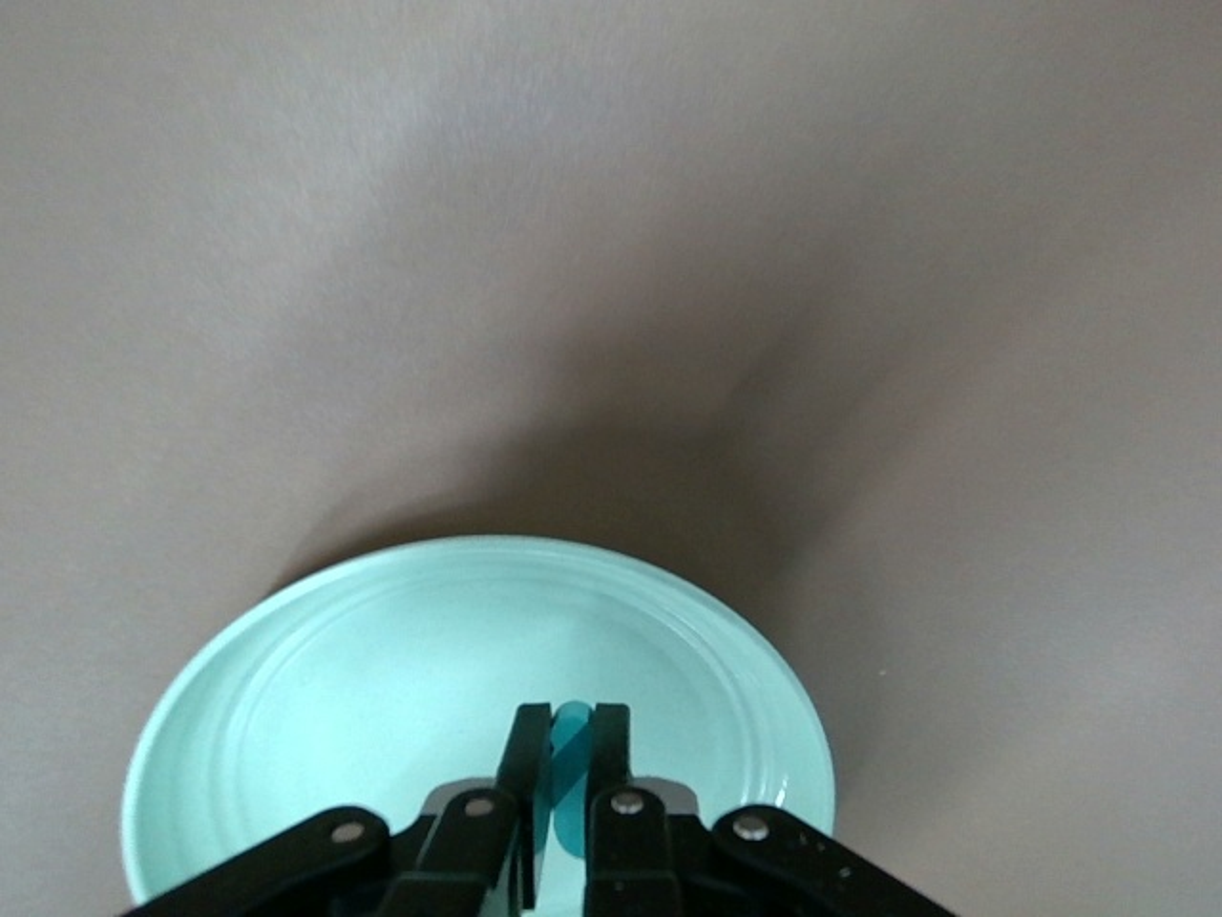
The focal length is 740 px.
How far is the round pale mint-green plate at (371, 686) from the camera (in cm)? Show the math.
True size ≈ 16.5 cm
Edges: (141, 735), (789, 669)
Size in the image = √((789 - 141)² + (735 - 669)²) = 651 px
Depth = focal length · true size / size in the image = 740 · 16.5 / 651 = 18.8 cm
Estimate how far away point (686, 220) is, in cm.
18.1
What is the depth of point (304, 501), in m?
0.19
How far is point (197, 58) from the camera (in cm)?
15.8
